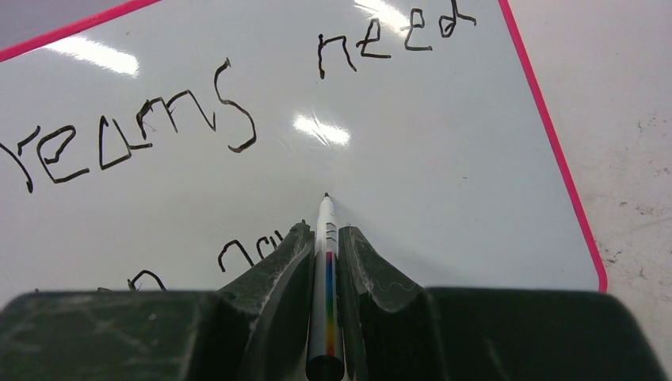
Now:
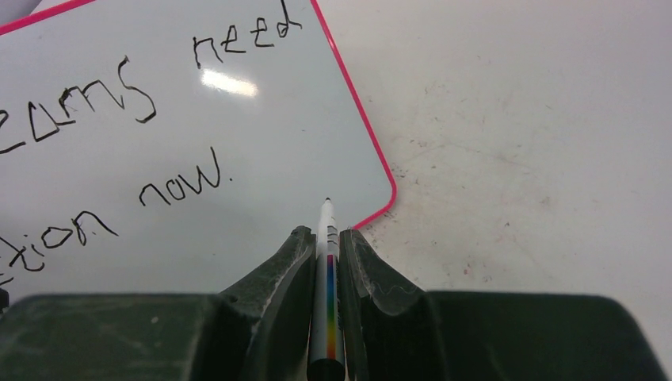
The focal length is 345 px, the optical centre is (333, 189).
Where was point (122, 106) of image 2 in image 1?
[213, 127]
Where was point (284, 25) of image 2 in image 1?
[451, 19]
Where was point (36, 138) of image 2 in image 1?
[102, 165]
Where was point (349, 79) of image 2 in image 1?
[543, 102]
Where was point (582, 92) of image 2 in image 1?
out of view
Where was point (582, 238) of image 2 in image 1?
out of view
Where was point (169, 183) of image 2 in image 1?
[260, 242]
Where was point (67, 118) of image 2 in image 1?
[143, 140]
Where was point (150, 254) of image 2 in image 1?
hidden
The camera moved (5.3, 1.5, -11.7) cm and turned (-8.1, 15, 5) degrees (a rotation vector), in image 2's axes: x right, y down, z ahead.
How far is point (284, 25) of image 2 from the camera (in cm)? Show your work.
Match in image 1: (451, 19)
Lens distortion: small
With the camera's turn undone = (451, 19) rotated by (8.1, -15, -5) degrees = (344, -42)
Disparity in y = -42 − 25 = -67 px
Pixels from centre = -42 − 189 = -231 px
Depth = (focal length × move down − pixels from centre × move ahead) / disparity = (345 × 1.5 − (-231) × (-11.7)) / (-67) = (517.5 − 2702.7) / (-67) = -2185.2 / (-67) = 32.6 cm
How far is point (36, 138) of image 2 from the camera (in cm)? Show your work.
Match in image 1: (102, 165)
Lens distortion: small
With the camera's turn undone = (102, 165) rotated by (8.1, -15, -5) degrees = (-72, 133)
Disparity in x = -72 − 36 = -108 px
Pixels from centre = -72 − 333 = -405 px
Depth = (focal length × move right − pixels from centre × move ahead) / disparity = (345 × 5.3 − (-405) × (-11.7)) / (-108) = (1828.5 − 4738.5) / (-108) = -2910 / (-108) = 26.9 cm
